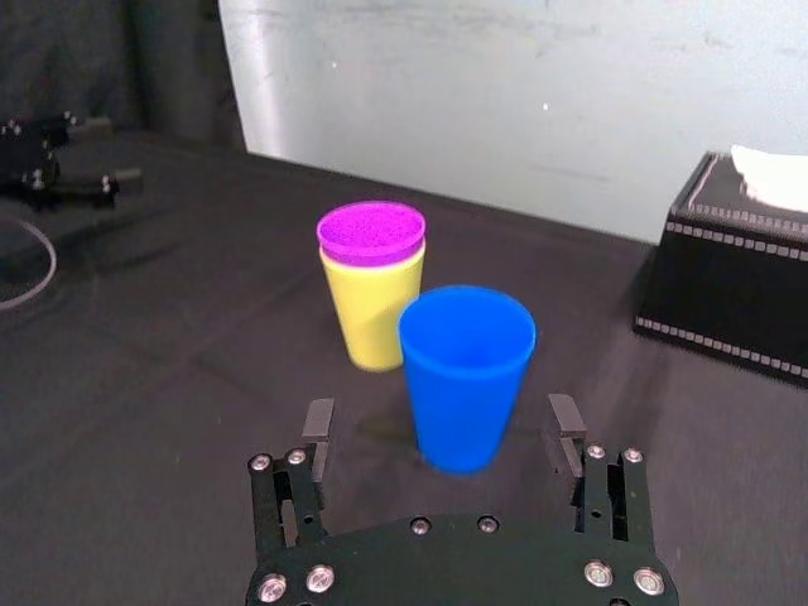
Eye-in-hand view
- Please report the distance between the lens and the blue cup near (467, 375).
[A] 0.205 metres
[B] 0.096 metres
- [A]
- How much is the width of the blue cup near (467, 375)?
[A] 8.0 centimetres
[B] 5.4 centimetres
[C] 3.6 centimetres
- [B]
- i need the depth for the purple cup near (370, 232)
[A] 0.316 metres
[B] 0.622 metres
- [A]
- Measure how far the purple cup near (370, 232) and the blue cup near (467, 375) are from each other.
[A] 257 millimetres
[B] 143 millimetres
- [B]
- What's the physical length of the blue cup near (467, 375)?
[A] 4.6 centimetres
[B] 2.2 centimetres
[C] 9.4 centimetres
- [C]
